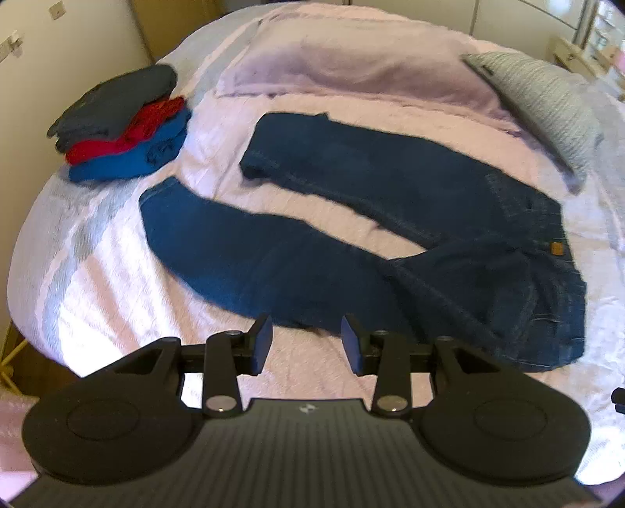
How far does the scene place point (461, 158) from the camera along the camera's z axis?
0.443m

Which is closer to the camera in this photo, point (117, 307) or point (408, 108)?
point (117, 307)

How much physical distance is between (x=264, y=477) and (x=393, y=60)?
26.76 inches

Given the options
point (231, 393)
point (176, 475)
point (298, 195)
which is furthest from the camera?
point (298, 195)

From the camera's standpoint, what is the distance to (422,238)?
376 millimetres

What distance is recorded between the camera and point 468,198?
40.3cm

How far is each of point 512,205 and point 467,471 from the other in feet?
1.583

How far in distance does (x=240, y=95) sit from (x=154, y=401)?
667 mm

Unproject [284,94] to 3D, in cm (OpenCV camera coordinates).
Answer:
(-5.7, -35.4, 56.2)

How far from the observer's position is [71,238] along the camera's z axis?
1.367 feet

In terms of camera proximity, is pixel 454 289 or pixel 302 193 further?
pixel 302 193

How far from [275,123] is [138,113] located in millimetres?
268

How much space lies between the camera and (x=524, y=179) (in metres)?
0.431

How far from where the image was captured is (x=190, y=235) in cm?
39.2

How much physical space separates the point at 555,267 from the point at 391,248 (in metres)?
0.274

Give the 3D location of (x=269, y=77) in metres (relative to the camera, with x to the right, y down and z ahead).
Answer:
(-0.094, -0.410, 0.567)

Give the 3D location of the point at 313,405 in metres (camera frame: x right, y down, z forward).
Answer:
(0.000, 0.035, 0.063)

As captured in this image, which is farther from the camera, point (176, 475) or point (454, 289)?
point (454, 289)

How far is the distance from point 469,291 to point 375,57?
515 millimetres

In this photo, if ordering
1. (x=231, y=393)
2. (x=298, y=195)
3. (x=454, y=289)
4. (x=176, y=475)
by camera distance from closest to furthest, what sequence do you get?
(x=176, y=475) → (x=231, y=393) → (x=454, y=289) → (x=298, y=195)

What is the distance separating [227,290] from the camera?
345 millimetres

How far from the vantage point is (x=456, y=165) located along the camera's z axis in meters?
0.437

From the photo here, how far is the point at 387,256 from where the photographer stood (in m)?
0.373
